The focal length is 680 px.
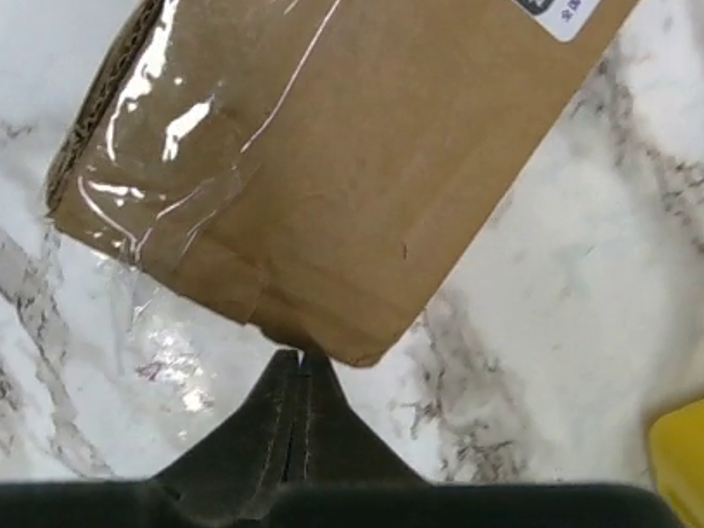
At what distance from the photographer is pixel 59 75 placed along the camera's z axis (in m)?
0.177

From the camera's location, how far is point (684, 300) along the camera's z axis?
24.2 cm

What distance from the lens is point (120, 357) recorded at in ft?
0.685

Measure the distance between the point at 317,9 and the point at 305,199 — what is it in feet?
0.108

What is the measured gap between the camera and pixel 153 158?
0.390 feet

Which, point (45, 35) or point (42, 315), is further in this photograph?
point (42, 315)

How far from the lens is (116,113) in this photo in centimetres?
11.6

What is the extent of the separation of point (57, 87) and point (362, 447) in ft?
0.453

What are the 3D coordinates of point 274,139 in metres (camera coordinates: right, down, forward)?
(-0.014, -0.022, 0.120)

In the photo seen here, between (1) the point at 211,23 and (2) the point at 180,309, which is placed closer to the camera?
(1) the point at 211,23

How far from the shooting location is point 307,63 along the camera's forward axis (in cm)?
11.6

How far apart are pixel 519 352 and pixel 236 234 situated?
0.142 meters

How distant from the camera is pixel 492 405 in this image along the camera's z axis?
0.796 ft

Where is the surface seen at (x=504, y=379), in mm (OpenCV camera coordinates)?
(53, 41, 240)

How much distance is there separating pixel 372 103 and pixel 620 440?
7.71 inches

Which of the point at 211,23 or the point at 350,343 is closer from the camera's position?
the point at 211,23

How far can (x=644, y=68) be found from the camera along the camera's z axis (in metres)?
0.209

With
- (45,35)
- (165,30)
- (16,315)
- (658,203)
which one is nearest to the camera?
(165,30)

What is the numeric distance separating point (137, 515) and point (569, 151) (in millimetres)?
200

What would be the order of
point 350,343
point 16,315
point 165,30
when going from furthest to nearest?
point 16,315 → point 350,343 → point 165,30

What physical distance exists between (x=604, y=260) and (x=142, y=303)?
15.1 cm

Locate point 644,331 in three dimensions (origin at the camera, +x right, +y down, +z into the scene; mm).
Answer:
(104, 24, 244)

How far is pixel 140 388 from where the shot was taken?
21.4 cm
